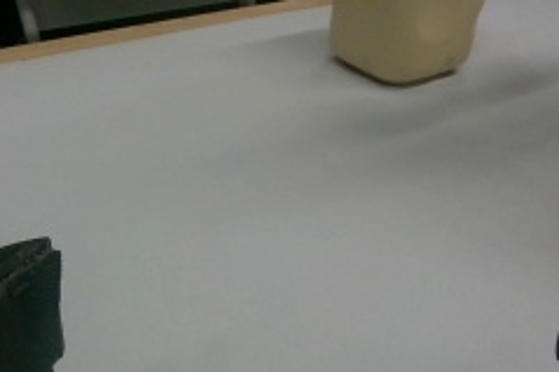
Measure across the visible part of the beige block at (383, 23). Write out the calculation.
Physical span: about 9.7 cm
Edges: (330, 23), (475, 23)
Apparent span = 475 - 330 = 145 px
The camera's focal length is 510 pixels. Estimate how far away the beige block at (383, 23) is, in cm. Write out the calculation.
Distance = focal length * physical span / apparent span = 510 * 9.7 / 145 = 34.1 cm
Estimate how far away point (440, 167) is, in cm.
26.9
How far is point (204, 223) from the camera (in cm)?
23.2
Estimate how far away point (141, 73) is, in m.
0.364
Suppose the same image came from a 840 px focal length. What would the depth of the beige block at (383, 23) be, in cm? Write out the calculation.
Distance = focal length * physical span / apparent span = 840 * 9.7 / 145 = 56.2 cm
